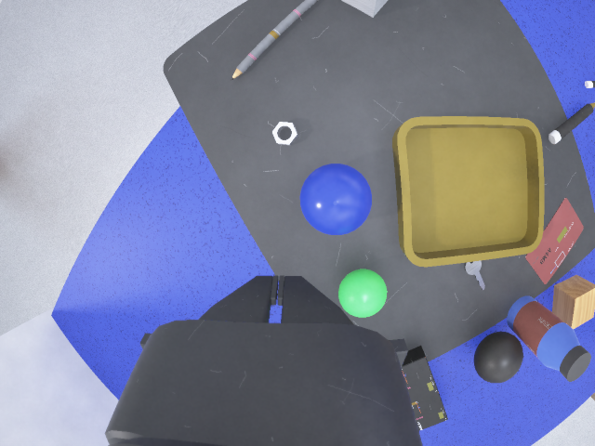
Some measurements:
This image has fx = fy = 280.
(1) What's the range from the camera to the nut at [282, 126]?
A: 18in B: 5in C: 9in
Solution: C
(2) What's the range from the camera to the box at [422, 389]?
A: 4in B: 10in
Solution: B
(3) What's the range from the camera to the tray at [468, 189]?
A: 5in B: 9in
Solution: B
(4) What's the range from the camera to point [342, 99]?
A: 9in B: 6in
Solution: A
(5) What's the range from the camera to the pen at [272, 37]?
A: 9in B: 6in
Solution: A
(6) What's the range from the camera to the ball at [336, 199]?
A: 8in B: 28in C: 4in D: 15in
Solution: A
